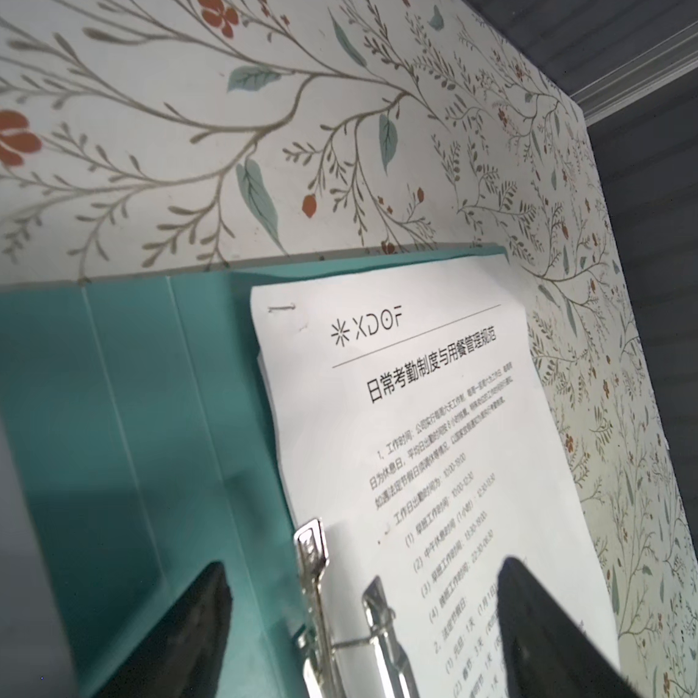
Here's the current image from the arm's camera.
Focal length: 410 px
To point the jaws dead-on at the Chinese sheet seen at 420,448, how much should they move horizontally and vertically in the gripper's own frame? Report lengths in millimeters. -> The gripper should go 27 millimeters to the right and 29 millimeters down.
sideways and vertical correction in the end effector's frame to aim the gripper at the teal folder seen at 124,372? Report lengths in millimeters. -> The in-plane displacement from the gripper axis to the teal folder seen at 124,372 amounts to 59 millimeters to the left and 36 millimeters up.
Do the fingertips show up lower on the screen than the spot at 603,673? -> No.
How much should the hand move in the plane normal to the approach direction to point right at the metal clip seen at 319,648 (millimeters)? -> To line the gripper up with the metal clip seen at 319,648 in its own frame, it should move 12 millimeters to the left and 45 millimeters down.
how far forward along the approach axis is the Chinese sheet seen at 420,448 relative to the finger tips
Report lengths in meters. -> About 0.080 meters along the axis.
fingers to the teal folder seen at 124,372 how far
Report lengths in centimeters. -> 7.5 centimeters.
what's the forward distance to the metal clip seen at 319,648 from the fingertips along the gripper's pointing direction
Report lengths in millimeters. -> 12 millimeters along the approach axis.
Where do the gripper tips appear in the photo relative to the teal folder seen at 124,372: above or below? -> In the photo, the gripper tips are below the teal folder seen at 124,372.
